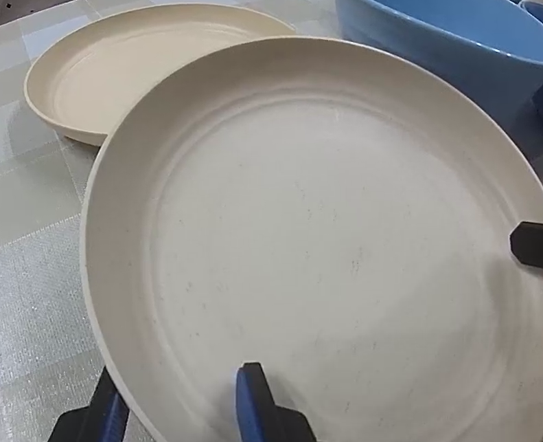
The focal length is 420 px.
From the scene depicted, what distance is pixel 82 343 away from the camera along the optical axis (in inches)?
7.28

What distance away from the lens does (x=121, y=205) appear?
15.3cm

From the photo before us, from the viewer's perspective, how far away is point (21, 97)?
337mm

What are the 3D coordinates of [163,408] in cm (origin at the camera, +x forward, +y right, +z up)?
(11.6, -3.2, -5.7)

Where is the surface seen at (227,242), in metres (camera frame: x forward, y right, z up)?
(0.172, -0.018, -0.009)

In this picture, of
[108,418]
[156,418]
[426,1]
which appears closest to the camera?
[108,418]

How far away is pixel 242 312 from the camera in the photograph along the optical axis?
15.8 centimetres

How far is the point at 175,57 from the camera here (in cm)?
36.9

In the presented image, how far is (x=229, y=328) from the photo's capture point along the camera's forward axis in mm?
152

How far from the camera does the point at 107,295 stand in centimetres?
12.9

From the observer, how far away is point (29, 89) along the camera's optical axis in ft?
0.952

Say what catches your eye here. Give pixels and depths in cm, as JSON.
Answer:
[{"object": "large cream plate", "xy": [327, 260], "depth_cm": 17.9}]

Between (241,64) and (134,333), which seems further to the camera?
(241,64)

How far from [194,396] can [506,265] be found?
157 millimetres

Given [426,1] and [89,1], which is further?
[89,1]

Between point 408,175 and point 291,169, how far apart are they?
0.063 metres

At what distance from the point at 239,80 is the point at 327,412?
0.151m

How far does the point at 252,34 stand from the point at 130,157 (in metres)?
0.293
